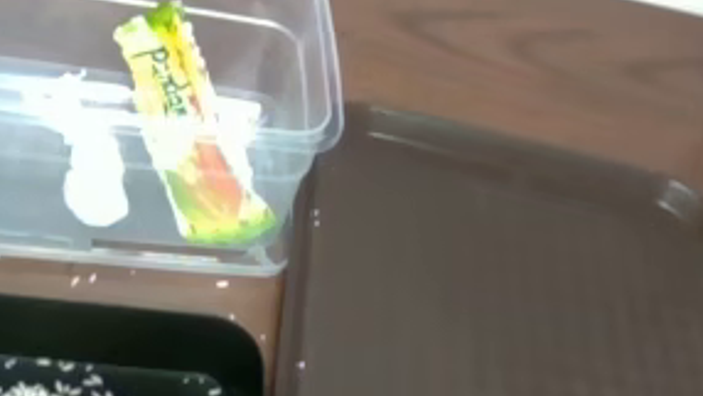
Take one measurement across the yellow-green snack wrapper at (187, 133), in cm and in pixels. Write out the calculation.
Actual size ≈ 13.9 cm
Opposite edges: (136, 18), (236, 243)
Apparent size = √((236 - 136)² + (243 - 18)²) = 246 px
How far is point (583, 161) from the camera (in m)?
0.550
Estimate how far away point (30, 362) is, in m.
0.384
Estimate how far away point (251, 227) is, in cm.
43.0
